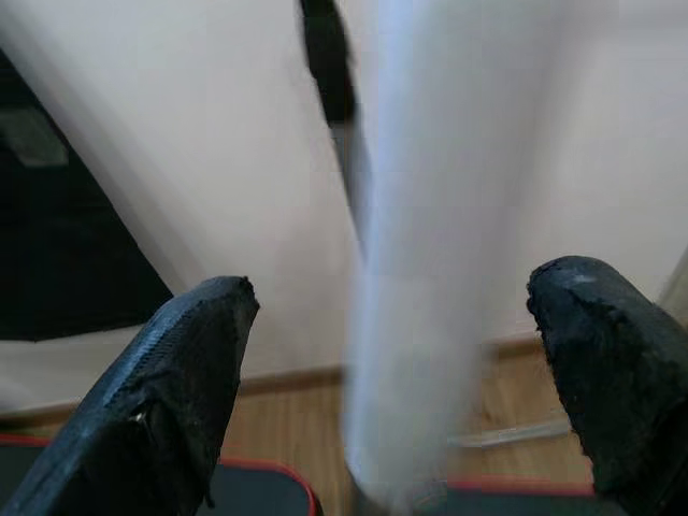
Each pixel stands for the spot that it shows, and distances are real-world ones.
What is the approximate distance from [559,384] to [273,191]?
1.429ft

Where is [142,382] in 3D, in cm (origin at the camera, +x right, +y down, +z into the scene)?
(-3.0, 1.9, 6.4)

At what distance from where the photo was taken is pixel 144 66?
38.6 cm

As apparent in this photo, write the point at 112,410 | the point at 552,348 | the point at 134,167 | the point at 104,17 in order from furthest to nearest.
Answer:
the point at 134,167 > the point at 104,17 > the point at 552,348 > the point at 112,410

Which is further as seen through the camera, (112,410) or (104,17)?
(104,17)

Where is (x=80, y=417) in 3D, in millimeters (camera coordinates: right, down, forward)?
(-37, 23, 60)

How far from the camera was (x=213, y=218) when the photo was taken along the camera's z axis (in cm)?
52.0

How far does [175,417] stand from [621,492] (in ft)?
0.239

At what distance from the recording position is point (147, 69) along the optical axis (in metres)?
0.389

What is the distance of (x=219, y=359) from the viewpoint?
0.270ft

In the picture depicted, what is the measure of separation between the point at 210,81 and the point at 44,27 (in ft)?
0.440

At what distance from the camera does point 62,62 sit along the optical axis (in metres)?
0.381

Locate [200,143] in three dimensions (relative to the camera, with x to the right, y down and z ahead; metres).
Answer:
(-0.148, -0.112, 0.447)

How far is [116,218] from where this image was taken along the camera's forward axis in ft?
1.528

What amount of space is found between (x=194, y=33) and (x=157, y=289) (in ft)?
1.024

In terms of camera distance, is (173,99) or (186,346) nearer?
(186,346)

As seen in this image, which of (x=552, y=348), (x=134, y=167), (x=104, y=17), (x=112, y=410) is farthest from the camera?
(x=134, y=167)

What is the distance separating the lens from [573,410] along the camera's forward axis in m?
0.082

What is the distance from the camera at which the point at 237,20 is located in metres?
0.359

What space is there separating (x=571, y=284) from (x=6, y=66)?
469 millimetres

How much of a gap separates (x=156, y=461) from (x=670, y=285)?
2.633 feet

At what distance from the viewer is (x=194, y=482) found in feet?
0.231

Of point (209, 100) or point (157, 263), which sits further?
point (157, 263)
